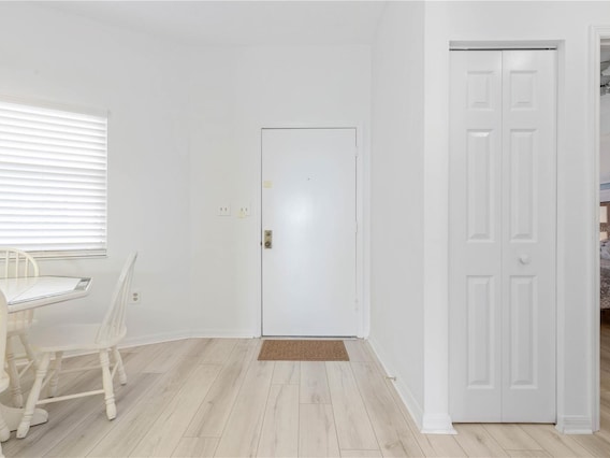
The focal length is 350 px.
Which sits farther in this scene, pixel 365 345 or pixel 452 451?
pixel 365 345

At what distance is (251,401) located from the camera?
6.86ft

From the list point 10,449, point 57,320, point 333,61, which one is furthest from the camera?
point 333,61

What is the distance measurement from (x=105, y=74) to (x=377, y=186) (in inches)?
100

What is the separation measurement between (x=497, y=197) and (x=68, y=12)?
11.4 ft

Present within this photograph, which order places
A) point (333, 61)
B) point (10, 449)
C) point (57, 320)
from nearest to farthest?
point (10, 449)
point (57, 320)
point (333, 61)

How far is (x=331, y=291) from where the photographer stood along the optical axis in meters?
3.33

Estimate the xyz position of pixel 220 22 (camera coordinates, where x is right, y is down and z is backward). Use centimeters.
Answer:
(-72, -176, -295)

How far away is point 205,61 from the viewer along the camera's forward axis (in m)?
3.32

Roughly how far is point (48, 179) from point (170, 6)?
5.55ft

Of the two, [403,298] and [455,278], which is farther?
[403,298]

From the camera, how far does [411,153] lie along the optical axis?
203 cm

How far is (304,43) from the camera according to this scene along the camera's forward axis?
3.30 metres

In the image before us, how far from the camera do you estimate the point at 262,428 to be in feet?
5.93

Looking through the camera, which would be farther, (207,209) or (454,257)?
(207,209)

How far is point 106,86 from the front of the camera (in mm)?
2965

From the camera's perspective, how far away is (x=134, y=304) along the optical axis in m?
3.09

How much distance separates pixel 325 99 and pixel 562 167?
2.09 m

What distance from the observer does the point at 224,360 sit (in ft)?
8.99

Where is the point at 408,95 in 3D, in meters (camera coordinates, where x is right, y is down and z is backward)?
(0.61, -0.79, -2.10)

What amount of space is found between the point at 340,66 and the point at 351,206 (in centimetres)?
135

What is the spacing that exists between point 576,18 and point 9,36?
3751mm

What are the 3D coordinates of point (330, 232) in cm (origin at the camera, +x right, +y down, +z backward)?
(24, 4, -334)
